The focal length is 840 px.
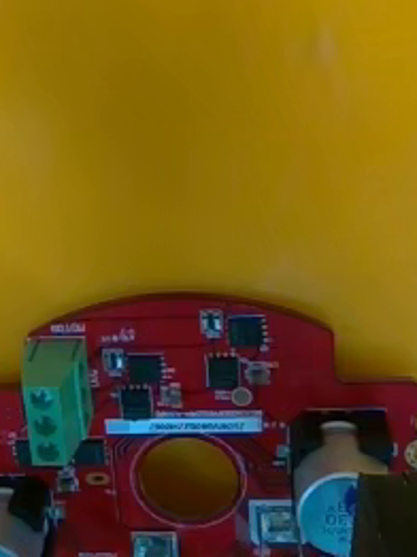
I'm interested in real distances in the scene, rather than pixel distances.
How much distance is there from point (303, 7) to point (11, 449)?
0.10 meters

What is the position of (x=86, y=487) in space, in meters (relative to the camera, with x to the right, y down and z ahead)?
(-0.023, 0.038, 0.165)

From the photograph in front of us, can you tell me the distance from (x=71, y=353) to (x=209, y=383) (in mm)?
25

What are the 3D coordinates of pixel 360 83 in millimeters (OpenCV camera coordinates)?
(23, -29, 125)

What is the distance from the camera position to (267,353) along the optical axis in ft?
0.49

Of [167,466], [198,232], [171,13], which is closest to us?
[171,13]

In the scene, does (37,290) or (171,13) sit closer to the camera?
(171,13)

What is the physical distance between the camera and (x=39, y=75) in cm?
12.6

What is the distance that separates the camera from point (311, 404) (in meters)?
0.15

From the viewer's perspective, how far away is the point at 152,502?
16.7 centimetres

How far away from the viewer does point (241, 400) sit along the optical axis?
0.15 metres

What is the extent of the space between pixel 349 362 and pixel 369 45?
0.196 feet

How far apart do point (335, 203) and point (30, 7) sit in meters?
0.06

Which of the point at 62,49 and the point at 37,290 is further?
the point at 37,290

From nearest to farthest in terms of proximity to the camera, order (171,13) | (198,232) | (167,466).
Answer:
1. (171,13)
2. (198,232)
3. (167,466)

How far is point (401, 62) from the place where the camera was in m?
0.12

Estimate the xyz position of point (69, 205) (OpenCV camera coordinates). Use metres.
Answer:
(-0.023, -0.012, 0.139)

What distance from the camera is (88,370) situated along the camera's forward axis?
0.15 meters

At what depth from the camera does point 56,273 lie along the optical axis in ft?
0.48

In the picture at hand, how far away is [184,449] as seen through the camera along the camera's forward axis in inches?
6.41

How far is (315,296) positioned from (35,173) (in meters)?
0.05

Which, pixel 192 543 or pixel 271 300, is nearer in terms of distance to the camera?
pixel 271 300
